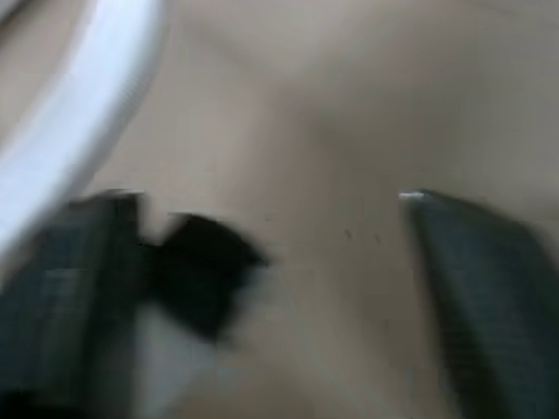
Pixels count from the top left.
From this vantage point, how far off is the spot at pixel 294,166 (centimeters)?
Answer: It's roughly 14.7 cm from the lens.
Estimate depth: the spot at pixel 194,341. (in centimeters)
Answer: 9.1 cm from the camera.
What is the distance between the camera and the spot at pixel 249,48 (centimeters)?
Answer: Roughly 17.0 cm from the viewpoint.
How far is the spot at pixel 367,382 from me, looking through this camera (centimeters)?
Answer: The spot at pixel 367,382 sits about 11.8 cm away.
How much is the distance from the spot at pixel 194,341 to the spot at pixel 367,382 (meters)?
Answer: Close to 0.042 m.
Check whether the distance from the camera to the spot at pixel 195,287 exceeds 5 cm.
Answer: Yes
